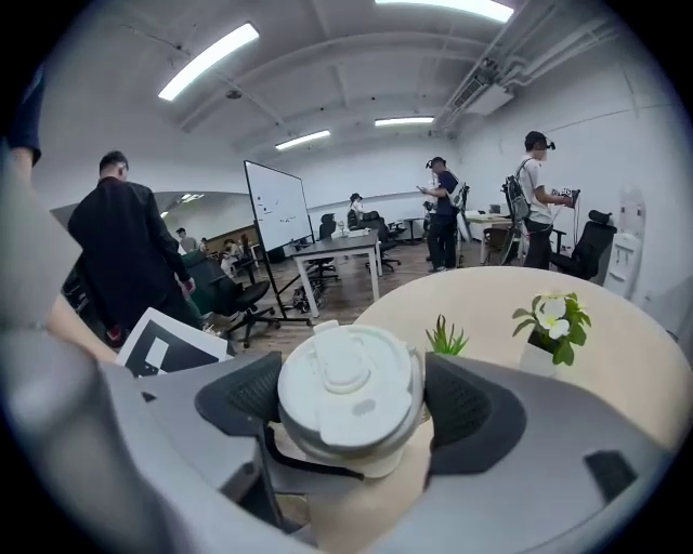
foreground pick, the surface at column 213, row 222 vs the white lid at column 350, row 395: The white lid at column 350, row 395
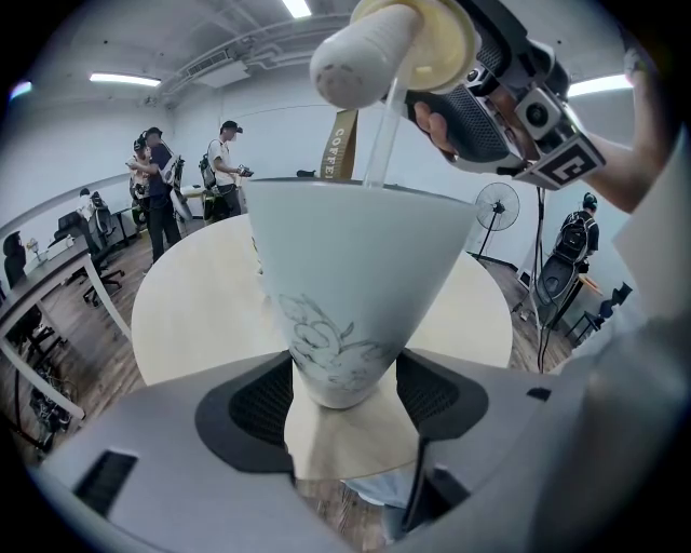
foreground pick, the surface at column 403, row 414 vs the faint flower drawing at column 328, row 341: The faint flower drawing at column 328, row 341
